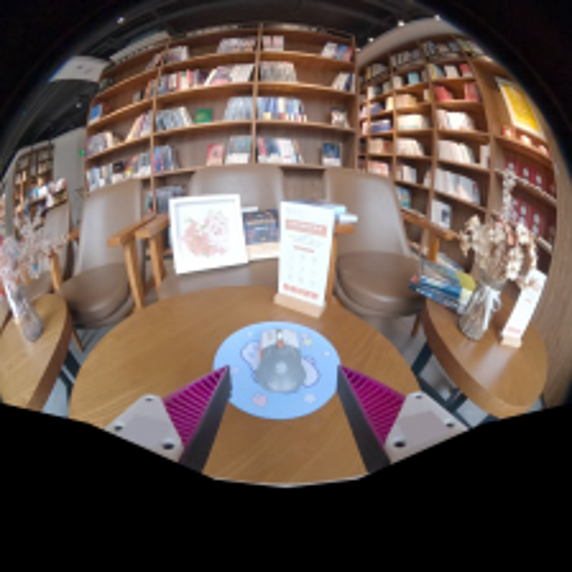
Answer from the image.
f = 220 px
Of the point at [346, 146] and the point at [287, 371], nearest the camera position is the point at [287, 371].
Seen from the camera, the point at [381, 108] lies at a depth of 236.2 centimeters.
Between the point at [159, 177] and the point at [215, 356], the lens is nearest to the point at [215, 356].
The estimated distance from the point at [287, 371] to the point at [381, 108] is 382.3 centimeters.
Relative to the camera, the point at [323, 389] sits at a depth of 29.8 centimeters.
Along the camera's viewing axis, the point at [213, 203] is 79.4 centimeters out.
